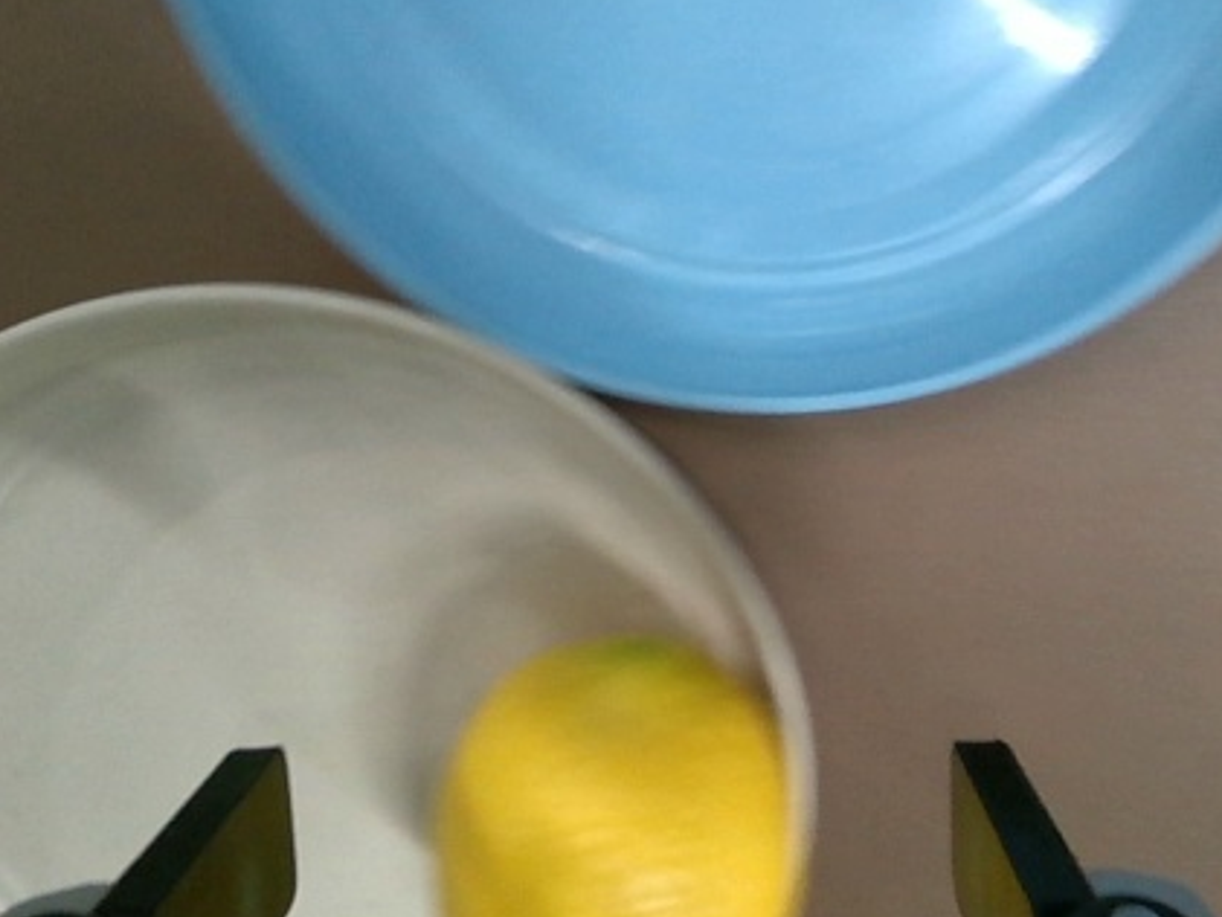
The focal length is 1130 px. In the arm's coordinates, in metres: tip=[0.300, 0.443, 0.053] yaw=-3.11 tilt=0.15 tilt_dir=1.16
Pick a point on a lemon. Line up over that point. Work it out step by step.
Lemon: at (622, 834)
Where the gripper would land: (636, 697)
Offset right in the picture ≈ 0.000 m
Offset up in the picture ≈ -0.015 m
Picture right, in the arm's axes = (cos(yaw), sin(yaw)) = (cos(-3.11), sin(-3.11)) = (-1.000, -0.032)
Picture up, in the arm's axes = (-sin(yaw), cos(yaw)) = (0.032, -1.000)
Move = offset right · picture right + offset up · picture up = 0.000 · (-1.000, -0.032) + (-0.015) · (0.032, -1.000) = (0.000, 0.015) m
Goal = tip + move = (0.300, 0.443) + (0.000, 0.015) = (0.300, 0.458) m
Distance to move = √(0.000² + 0.015²) = 0.015 m
Lined up to begin with (within 0.02 m)? 0.015 < 0.02, so yes
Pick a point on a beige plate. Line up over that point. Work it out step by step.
Beige plate: at (24, 520)
Where the gripper would land: (636, 697)
Offset right in the picture ≈ -0.121 m
Offset up in the picture ≈ 0.016 m
Picture right, in the arm's axes = (cos(yaw), sin(yaw)) = (cos(-3.11), sin(-3.11)) = (-1.000, -0.032)
Picture up, in the arm's axes = (-sin(yaw), cos(yaw)) = (0.032, -1.000)
Move = offset right · picture right + offset up · picture up = -0.121 · (-1.000, -0.032) + 0.016 · (0.032, -1.000) = (0.122, -0.012) m
Goal = tip + move = (0.300, 0.443) + (0.122, -0.012) = (0.422, 0.431) m
Distance to move = √(0.122² + (-0.012)²) = 0.123 m
Lined up to begin with (within 0.02 m)? 0.123 ≥ 0.02, so no
